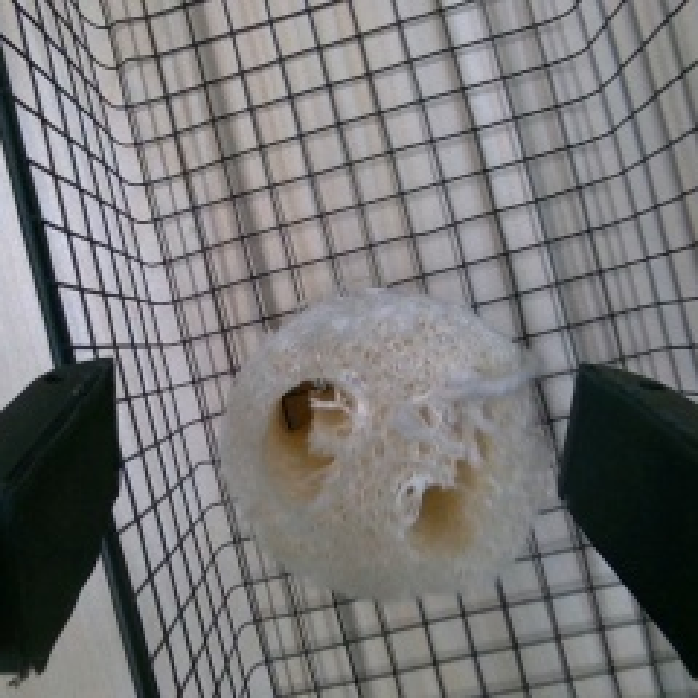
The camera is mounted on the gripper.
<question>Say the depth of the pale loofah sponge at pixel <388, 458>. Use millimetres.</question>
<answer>119 mm</answer>
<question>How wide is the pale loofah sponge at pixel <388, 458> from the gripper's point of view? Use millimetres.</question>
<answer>59 mm</answer>
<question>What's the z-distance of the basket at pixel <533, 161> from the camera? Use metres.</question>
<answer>0.193 m</answer>
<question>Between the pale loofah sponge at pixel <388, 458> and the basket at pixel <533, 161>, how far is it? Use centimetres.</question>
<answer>12.2 cm</answer>
